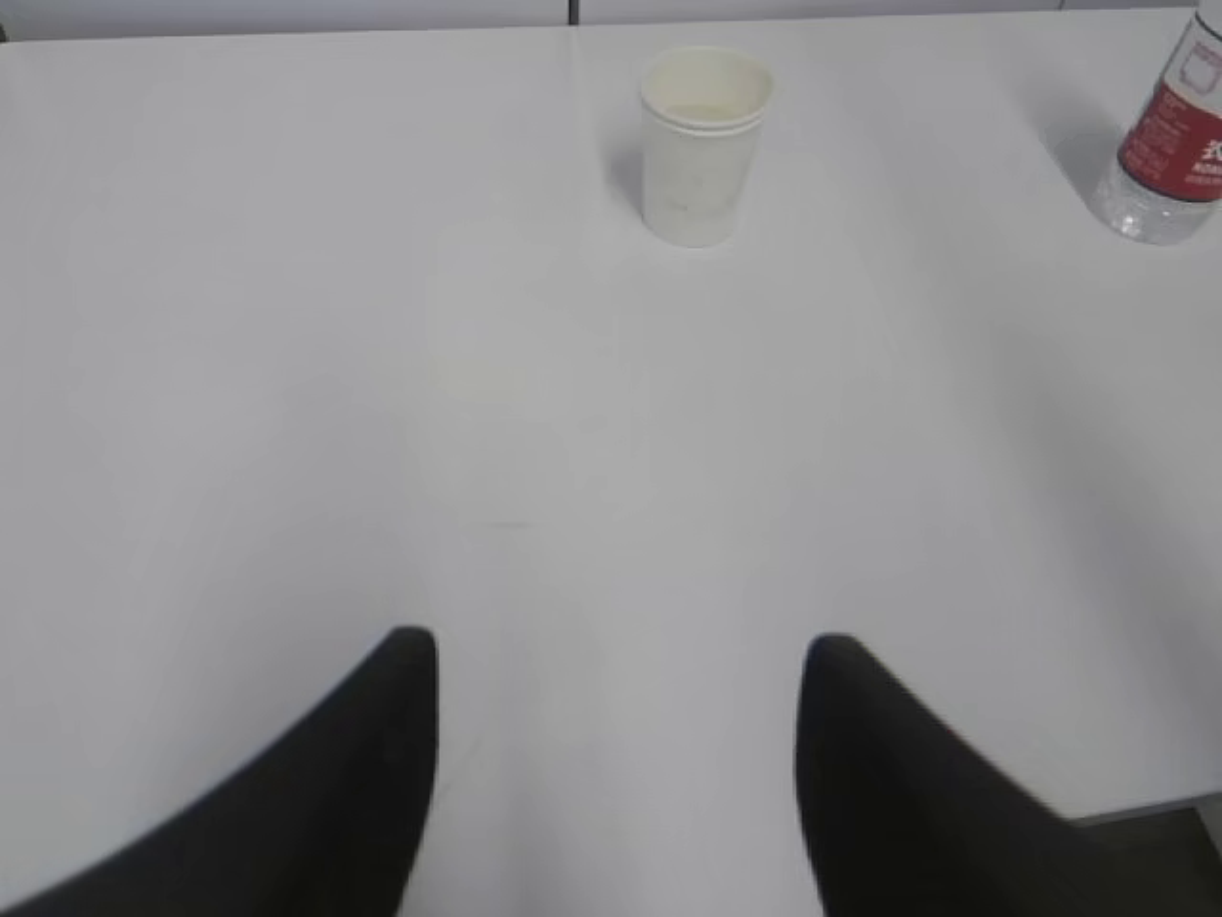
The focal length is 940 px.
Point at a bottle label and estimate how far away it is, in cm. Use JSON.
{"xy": [1173, 148], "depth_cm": 50.7}
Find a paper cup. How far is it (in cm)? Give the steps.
Position in the image: (701, 94)
Opposite edges: (707, 48), (707, 245)
Span in pixels = 245 - 48 = 197 px
True span ~ 10.2 cm
Distance from the camera = focal length * true span / span in pixels = 940 * 10.2 / 197 = 48.7 cm
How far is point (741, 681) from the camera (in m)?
0.37
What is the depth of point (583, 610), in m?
0.38
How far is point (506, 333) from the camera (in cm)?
48.0
